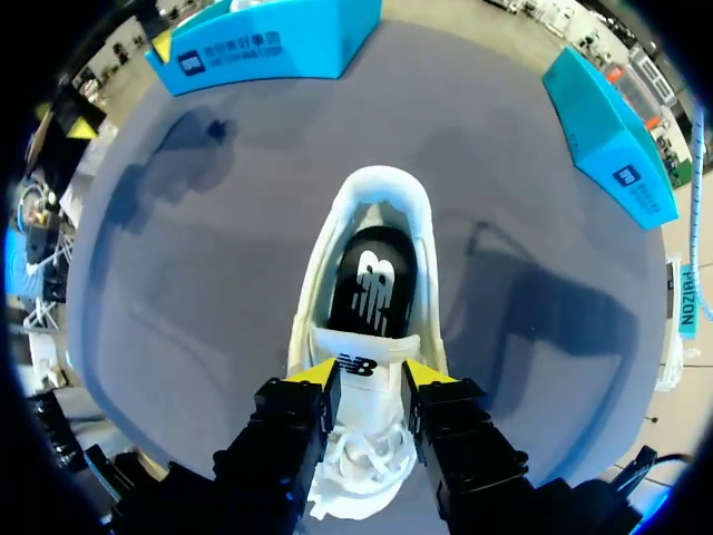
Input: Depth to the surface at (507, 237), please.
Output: 227 millimetres
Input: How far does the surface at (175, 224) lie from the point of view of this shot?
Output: 205 millimetres
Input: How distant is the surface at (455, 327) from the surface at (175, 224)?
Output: 335 millimetres
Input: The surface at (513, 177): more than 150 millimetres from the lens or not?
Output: yes
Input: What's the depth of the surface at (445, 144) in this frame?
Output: 238 millimetres
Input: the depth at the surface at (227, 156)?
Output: 220 millimetres
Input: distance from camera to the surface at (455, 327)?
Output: 210 millimetres
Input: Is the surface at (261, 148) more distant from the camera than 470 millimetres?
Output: no
